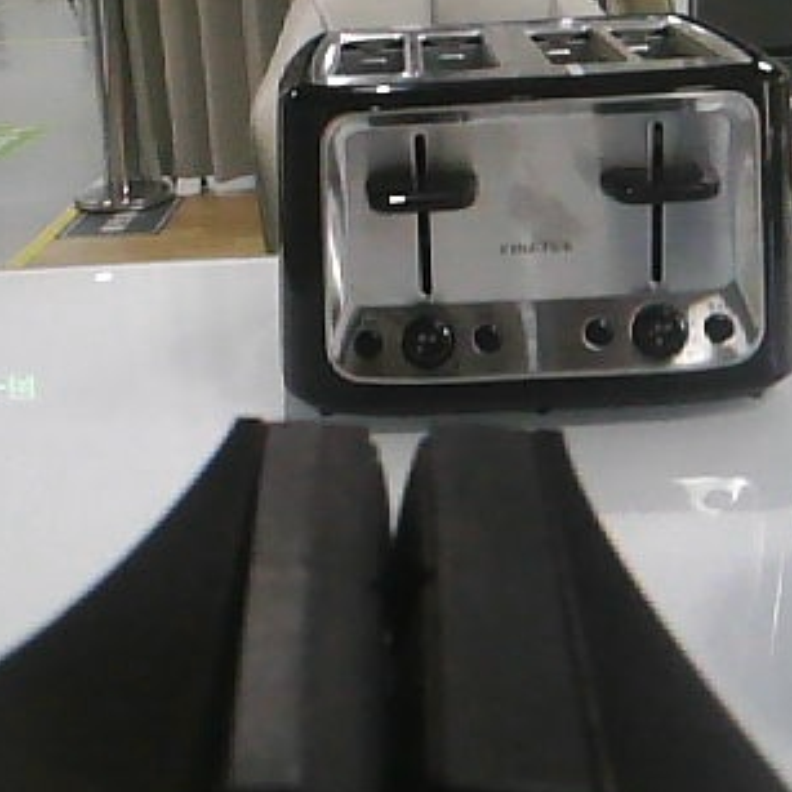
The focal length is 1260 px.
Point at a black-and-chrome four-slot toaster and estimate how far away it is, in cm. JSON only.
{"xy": [537, 212], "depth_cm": 61.9}
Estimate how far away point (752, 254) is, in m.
0.62
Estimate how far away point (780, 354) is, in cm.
63.7
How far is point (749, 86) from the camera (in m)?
0.60
